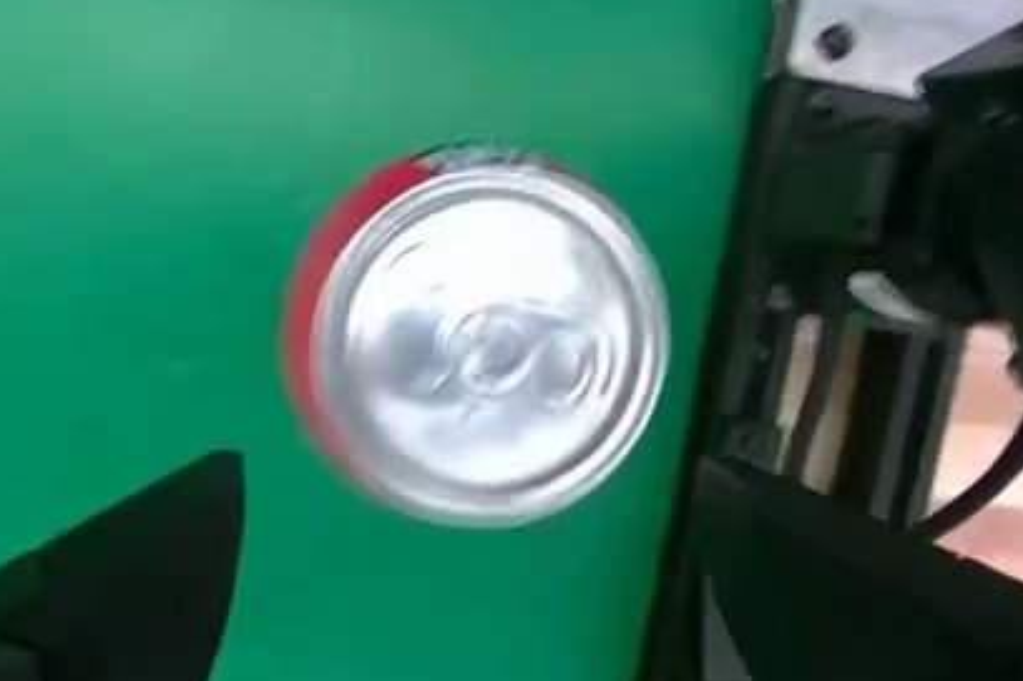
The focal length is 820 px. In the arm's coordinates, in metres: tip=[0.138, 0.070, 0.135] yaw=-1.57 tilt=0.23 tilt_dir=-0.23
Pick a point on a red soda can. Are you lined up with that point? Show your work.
Red soda can: pixel (481, 345)
Spot straight below the gripper: (466, 459)
Offset right in the image ≈ 0.002 m
Offset up in the image ≈ 0.018 m
Image right, in the arm's axes = (cos(yaw), sin(yaw)) = (cos(-1.57), sin(-1.57)) = (0.001, -1.000)
Image up, in the arm's axes = (-sin(yaw), cos(yaw)) = (1.000, 0.001)
Move = offset right · image right + offset up · image up = 0.002 · (0.001, -1.000) + 0.018 · (1.000, 0.001) = (0.018, -0.002) m
Goal = tip + move = (0.138, 0.070) + (0.018, -0.002) = (0.156, 0.068) m
Length of the move = √(0.018² + (-0.002)²) = 0.018 m
Lined up (within 0.02 m)? 0.018 < 0.02, so yes
